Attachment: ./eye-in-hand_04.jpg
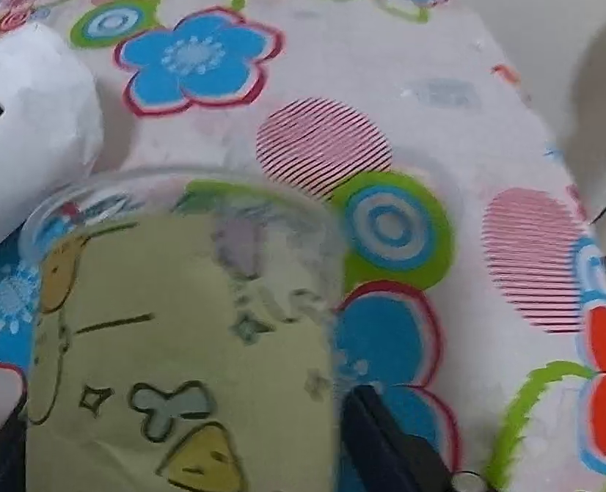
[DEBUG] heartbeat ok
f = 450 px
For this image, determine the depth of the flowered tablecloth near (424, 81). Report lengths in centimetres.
The flowered tablecloth near (424, 81) sits about 20.7 centimetres away.

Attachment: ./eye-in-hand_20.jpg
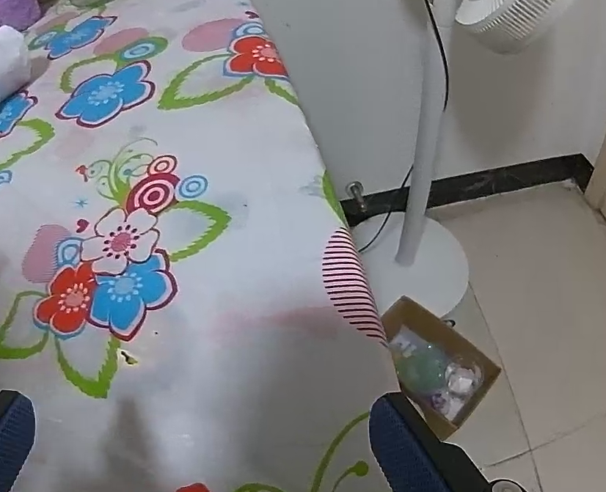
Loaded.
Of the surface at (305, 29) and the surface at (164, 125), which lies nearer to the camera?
The surface at (164, 125), it seems.

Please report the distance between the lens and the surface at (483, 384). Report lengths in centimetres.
The surface at (483, 384) sits about 73.8 centimetres away.

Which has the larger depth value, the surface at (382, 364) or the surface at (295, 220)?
The surface at (295, 220) is more distant.

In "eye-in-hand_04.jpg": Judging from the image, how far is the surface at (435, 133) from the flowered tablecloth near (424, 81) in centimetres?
Around 3.6 centimetres, point to point.

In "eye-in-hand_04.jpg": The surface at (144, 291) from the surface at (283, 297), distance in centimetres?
I get 2.4 centimetres.

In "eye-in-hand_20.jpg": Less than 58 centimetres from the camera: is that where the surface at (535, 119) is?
Nope

